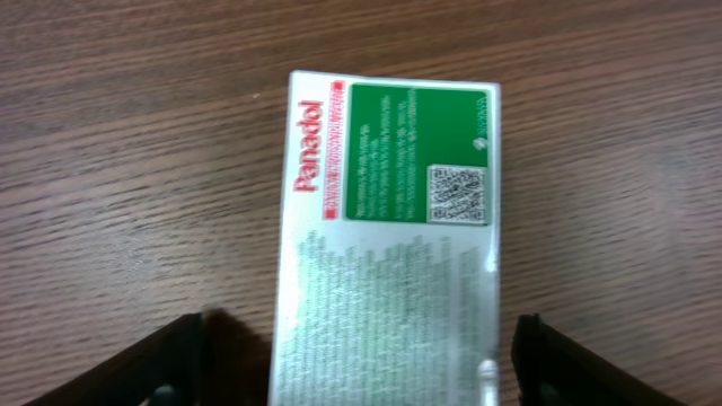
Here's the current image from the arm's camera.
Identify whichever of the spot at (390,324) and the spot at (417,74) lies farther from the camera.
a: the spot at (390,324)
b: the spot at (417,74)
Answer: b
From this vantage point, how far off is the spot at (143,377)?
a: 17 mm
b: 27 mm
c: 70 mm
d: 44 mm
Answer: c
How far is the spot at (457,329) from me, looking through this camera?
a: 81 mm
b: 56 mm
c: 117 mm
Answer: a
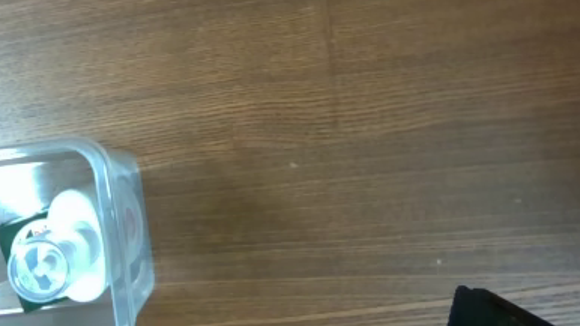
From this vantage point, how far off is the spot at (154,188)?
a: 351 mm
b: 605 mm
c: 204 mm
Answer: a
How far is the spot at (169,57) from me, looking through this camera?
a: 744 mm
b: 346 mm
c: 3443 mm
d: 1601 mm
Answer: b
